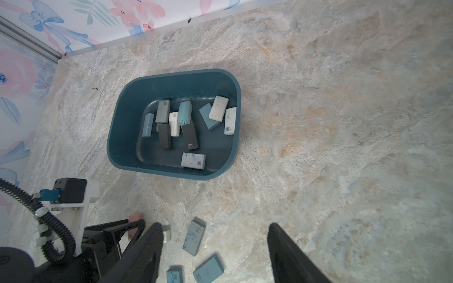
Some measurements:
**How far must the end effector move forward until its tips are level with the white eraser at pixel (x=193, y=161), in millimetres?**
179 millimetres

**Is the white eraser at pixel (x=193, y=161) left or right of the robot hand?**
Left

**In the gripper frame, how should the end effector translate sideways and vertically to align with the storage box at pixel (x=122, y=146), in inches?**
7.3 inches left, 2.4 inches down

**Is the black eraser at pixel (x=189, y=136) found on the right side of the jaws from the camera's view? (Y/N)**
N

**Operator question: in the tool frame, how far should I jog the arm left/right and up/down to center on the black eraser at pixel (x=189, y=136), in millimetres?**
51 millimetres left, 34 millimetres down

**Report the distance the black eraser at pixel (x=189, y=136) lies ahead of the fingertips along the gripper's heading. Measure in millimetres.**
201 millimetres

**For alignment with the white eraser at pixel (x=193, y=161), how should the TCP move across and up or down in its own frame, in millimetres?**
43 millimetres left, 70 millimetres down

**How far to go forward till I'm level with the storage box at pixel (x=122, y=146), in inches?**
8.4 inches

